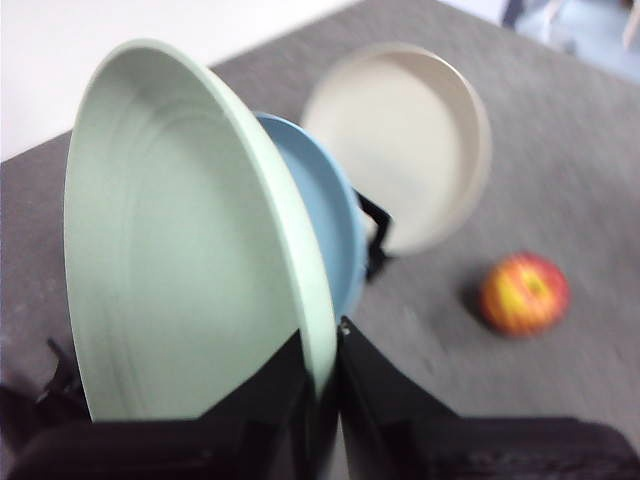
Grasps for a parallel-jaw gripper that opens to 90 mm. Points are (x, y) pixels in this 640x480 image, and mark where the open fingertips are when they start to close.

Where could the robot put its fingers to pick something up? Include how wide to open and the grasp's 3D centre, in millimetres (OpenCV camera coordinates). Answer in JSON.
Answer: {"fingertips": [[477, 274], [562, 329]], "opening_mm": 86, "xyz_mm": [179, 57, 428]}

